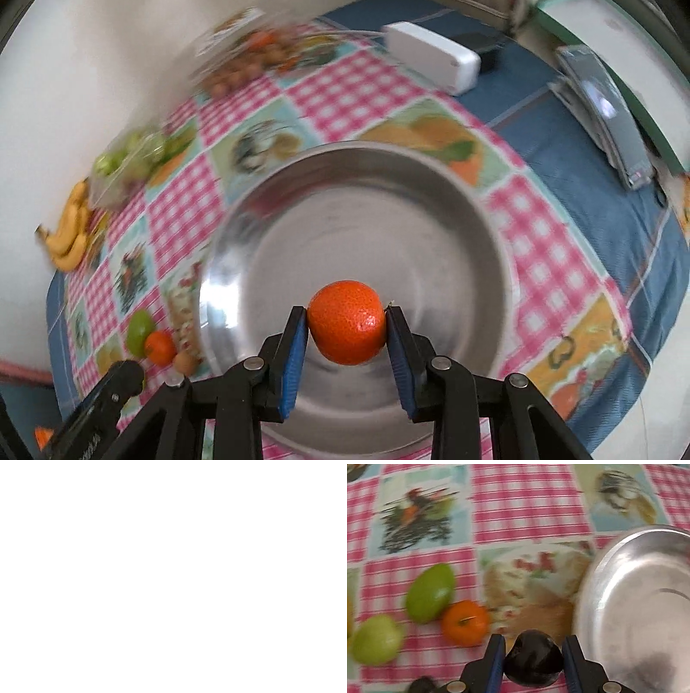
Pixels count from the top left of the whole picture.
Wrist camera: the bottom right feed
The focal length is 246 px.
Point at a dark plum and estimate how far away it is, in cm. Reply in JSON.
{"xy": [533, 663], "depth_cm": 10.3}
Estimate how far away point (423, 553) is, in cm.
22.5
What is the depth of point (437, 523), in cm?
24.0
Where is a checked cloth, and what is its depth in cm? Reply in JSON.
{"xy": [519, 487], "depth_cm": 26.8}
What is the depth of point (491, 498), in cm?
25.8
